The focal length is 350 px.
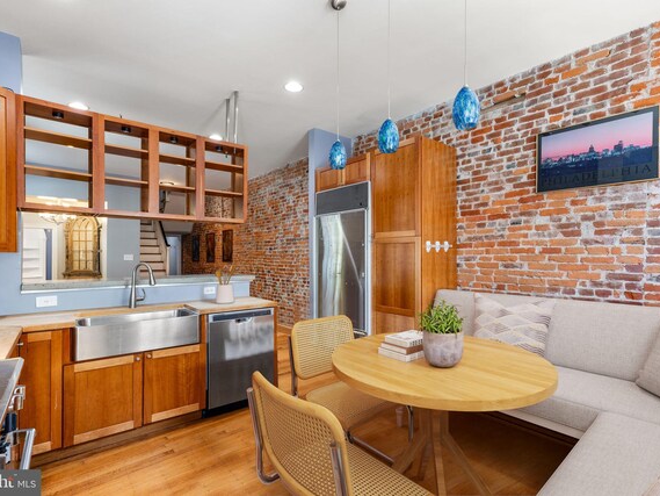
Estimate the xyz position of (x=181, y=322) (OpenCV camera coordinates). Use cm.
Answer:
(-107, 54, 255)

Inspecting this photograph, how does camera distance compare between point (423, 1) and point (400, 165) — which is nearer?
point (423, 1)

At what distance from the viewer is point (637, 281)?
236 centimetres

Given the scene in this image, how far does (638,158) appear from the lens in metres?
2.35

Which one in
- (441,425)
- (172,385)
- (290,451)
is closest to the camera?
(290,451)

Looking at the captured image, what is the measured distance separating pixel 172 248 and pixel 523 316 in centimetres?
1150

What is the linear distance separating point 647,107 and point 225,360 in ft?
11.4

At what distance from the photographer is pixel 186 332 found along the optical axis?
2.58 m

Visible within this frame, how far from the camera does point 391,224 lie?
3386 mm

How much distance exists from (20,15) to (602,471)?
12.8 ft

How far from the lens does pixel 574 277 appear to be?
265 cm

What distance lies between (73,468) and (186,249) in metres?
9.79

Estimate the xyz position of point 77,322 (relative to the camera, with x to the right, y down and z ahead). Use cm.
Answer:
(-163, 48, 228)

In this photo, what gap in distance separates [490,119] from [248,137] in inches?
116

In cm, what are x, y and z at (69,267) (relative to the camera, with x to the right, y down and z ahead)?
(-524, 40, 710)

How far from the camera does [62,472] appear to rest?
2.03 meters

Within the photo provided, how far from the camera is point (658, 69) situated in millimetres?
2300

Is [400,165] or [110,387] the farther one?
[400,165]

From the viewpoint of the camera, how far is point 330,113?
12.7ft

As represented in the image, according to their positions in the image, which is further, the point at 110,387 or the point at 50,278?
the point at 50,278

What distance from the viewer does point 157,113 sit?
391 centimetres

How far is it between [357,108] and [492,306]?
93.7 inches

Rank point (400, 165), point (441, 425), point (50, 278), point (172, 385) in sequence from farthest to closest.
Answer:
point (50, 278) → point (400, 165) → point (172, 385) → point (441, 425)
